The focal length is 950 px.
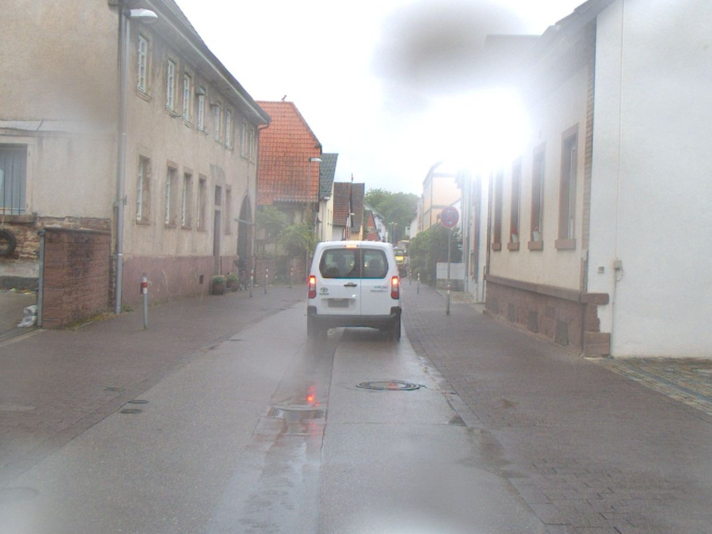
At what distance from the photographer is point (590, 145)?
15360 millimetres

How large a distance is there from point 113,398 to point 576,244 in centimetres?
929

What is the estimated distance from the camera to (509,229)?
2385 cm

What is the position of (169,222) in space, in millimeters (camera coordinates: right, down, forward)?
(-5198, -1192, 26492)

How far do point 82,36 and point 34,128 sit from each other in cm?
222

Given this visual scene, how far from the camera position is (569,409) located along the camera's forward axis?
32.5ft

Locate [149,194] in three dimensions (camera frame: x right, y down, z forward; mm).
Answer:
(-5171, -1733, 23763)

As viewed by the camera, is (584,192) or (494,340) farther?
(494,340)

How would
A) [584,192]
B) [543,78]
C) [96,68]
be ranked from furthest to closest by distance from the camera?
[96,68], [543,78], [584,192]

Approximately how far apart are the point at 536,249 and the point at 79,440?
1404 cm

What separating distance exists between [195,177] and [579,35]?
15783mm

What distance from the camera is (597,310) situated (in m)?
15.1

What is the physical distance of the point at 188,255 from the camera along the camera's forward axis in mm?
28030

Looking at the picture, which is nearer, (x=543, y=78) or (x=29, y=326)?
(x=29, y=326)

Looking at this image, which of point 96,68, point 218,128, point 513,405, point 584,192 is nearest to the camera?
point 513,405

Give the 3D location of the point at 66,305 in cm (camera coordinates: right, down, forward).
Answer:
(-509, 65, 1674)

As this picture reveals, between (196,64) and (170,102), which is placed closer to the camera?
(170,102)

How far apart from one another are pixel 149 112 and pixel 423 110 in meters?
7.48

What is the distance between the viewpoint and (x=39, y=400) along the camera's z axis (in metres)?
9.00

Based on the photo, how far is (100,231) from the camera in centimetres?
2084

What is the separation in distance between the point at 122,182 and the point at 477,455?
15039 millimetres

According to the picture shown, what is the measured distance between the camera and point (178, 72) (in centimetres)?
2662

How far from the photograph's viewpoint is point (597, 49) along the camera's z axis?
1495 centimetres
